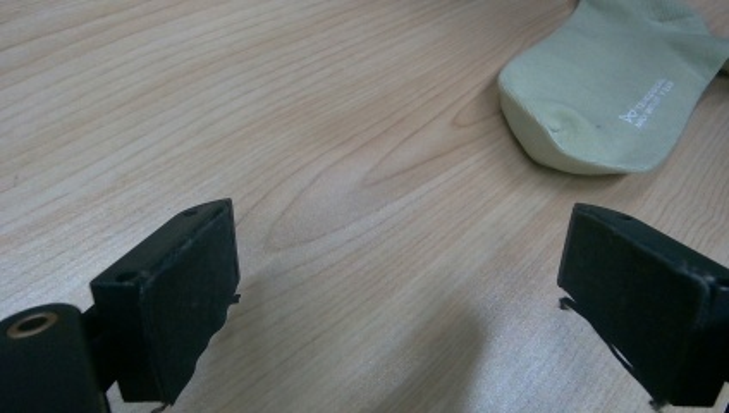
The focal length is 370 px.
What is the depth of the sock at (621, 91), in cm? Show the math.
True size: about 8.0 cm
Edges: (554, 34), (677, 139)
Apparent size = sqrt((677 - 554)^2 + (139 - 34)^2) = 162 px
Distance from the camera = focal length * true size / apparent size = 370 * 8.0 / 162 = 18.3 cm
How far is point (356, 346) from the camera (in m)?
0.104
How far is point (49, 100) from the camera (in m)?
0.126
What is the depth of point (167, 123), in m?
0.129
